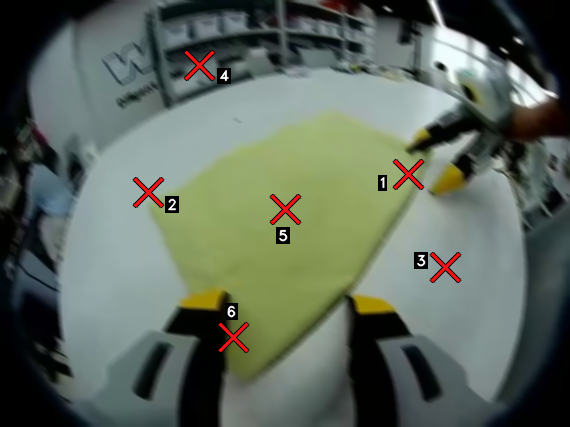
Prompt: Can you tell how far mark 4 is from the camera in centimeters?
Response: ~142.2 centimetres.

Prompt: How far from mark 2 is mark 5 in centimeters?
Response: ~21.1 centimetres.

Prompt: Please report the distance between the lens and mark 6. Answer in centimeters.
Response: ~10.0 centimetres.

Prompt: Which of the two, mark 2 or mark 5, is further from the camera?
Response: Mark 2.

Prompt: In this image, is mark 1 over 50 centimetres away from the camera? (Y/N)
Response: N.

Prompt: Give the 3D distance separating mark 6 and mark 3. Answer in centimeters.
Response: ~18.2 centimetres.

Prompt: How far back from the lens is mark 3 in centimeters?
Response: ~12.1 centimetres.

